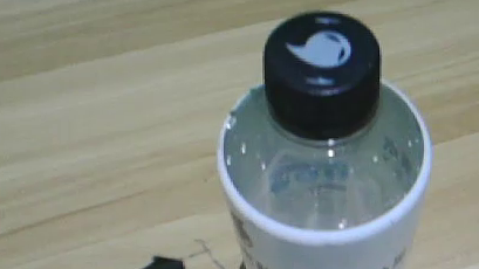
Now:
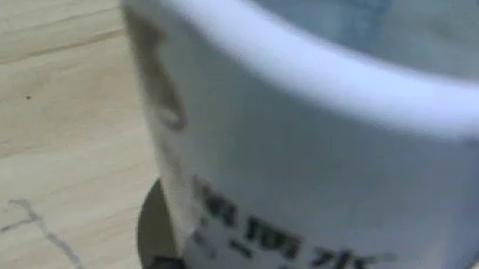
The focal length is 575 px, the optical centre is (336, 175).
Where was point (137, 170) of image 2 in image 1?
hidden
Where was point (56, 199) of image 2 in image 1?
[218, 240]
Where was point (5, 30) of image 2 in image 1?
[193, 140]
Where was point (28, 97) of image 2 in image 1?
[205, 180]
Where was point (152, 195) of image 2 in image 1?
hidden
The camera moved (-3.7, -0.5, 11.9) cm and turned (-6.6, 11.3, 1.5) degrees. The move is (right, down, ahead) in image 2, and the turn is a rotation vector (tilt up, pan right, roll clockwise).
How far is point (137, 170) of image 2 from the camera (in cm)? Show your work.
Same point in image 1: hidden, so can't triangulate
Depth by eye ~ 19.8 cm
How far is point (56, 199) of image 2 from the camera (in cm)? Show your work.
Same point in image 1: (218, 240)
Lens distortion: small
Without the rotation = (218, 240) rotated by (6.6, -11.3, -1.5) degrees = (95, 180)
Shift in x = 95 - 56 = 39 px
Pixels from centre = 95 - 336 = -241 px
Depth = (focal length * move right - pixels from centre * move ahead) / shift = (575 * (-3.7) - (-241) * 11.9) / 39 = (-2127.5 - (-2867.9)) / 39 = 740.4 / 39 = 19.0 cm
